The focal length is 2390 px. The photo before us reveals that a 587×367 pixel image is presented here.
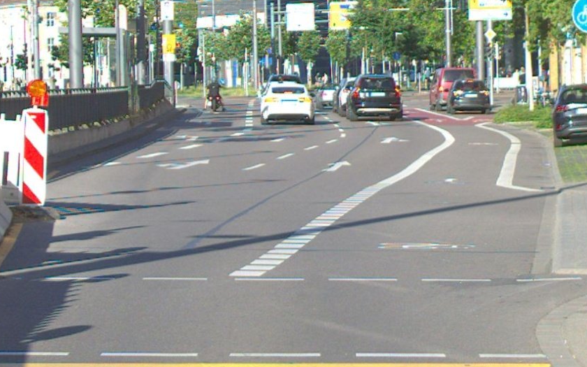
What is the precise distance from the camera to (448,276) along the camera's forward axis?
1880cm

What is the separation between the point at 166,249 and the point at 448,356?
8678 mm

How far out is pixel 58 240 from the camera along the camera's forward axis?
74.4ft

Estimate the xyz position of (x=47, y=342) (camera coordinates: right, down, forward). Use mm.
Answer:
(-1423, 916, 13897)

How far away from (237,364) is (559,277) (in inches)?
252

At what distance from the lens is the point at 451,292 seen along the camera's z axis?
1729 centimetres

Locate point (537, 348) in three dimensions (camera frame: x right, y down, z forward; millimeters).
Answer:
(1403, 941, 13800)

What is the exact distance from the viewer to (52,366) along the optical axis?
12.6 meters

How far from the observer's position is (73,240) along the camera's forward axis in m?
22.7

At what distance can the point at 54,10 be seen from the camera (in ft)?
176

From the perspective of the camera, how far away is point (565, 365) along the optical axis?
42.6 ft

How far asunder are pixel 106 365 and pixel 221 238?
1034 centimetres

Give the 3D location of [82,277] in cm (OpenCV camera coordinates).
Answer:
(-162, 71, 1844)

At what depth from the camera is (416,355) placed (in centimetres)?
1333

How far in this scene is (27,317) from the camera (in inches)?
604
